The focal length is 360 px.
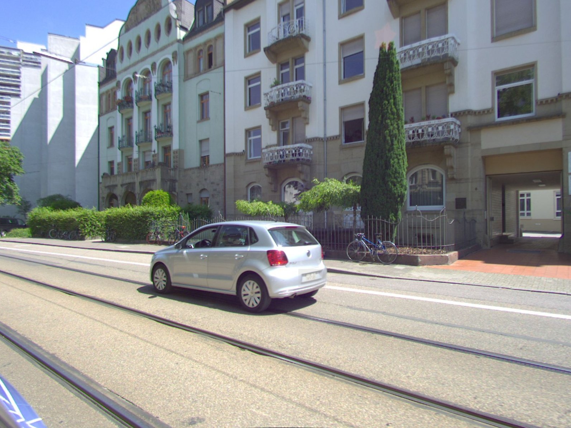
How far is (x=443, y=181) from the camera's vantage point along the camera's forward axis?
646 inches

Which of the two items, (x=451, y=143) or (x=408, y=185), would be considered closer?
(x=408, y=185)

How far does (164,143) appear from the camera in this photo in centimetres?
2928

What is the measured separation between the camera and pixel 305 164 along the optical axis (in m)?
19.9

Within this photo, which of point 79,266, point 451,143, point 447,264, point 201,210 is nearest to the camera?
point 447,264

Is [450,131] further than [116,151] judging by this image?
No

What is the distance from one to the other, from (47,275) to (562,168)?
18180 mm

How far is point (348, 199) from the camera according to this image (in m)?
13.4

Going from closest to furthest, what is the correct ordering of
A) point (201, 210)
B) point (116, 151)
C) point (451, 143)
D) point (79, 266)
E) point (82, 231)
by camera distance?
1. point (79, 266)
2. point (451, 143)
3. point (201, 210)
4. point (82, 231)
5. point (116, 151)

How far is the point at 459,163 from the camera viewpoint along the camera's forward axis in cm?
1529

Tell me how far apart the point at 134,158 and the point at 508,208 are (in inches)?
1156

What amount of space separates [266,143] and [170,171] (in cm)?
905

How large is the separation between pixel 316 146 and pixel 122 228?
12.9m

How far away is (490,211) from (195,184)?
65.3 feet

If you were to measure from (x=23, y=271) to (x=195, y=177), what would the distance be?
56.9 feet

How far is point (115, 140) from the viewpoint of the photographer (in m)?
35.4

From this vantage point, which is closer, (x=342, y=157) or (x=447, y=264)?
(x=447, y=264)

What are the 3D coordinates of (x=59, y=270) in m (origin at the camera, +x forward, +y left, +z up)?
(10.90, 6.89, -1.68)

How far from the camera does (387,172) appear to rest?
39.0 ft

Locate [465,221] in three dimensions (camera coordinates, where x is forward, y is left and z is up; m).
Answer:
(15.11, -7.66, -0.29)

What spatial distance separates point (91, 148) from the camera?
42748 mm

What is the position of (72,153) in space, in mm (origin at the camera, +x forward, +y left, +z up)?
(48108, 28683, 7966)

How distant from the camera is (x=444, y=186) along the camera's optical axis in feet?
52.1
